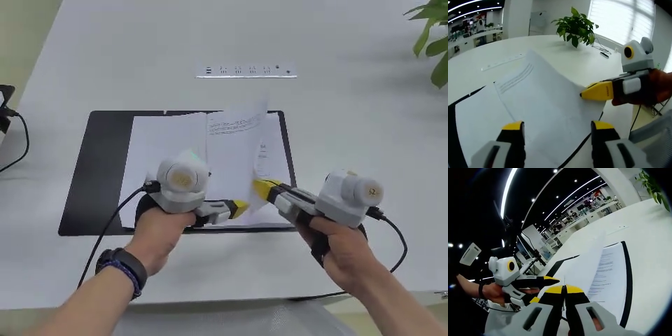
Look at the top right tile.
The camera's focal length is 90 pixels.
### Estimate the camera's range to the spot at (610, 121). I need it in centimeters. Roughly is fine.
22 centimeters.

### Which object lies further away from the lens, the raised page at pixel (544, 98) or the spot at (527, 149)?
My answer is the raised page at pixel (544, 98).

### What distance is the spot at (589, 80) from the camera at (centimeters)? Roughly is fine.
It's roughly 37 centimeters from the lens.

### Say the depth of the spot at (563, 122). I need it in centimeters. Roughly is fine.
Maybe 19 centimeters.

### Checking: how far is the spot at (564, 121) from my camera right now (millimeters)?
Maybe 191 millimeters.

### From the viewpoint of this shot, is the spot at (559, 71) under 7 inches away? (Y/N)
N.

